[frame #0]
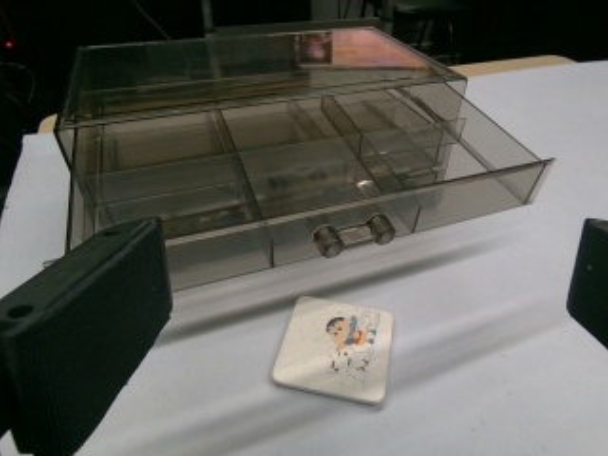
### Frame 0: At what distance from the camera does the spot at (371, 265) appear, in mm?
273 mm

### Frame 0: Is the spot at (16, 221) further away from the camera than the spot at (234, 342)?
yes

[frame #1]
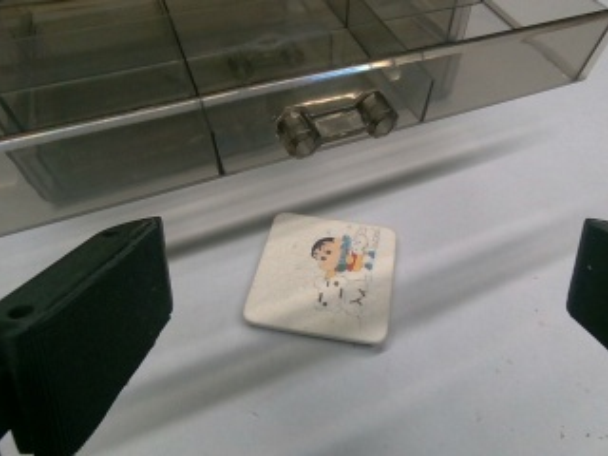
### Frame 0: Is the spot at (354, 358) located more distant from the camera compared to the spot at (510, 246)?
no

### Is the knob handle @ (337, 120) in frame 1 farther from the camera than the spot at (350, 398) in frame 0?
no

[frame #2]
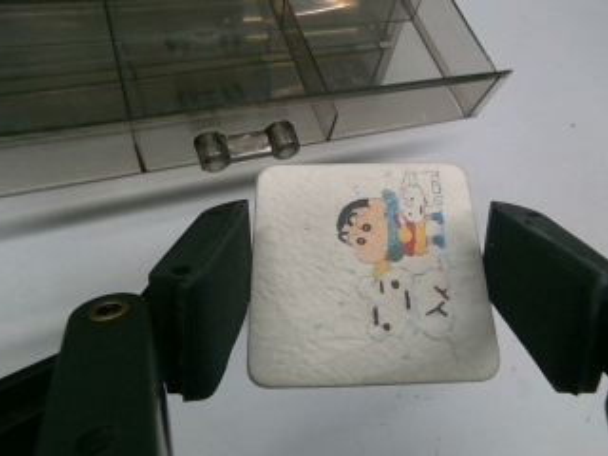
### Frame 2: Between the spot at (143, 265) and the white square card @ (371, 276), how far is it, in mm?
143 mm

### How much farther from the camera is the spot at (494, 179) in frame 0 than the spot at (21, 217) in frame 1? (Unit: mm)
71 mm

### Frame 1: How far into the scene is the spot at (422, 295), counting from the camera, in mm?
173 mm

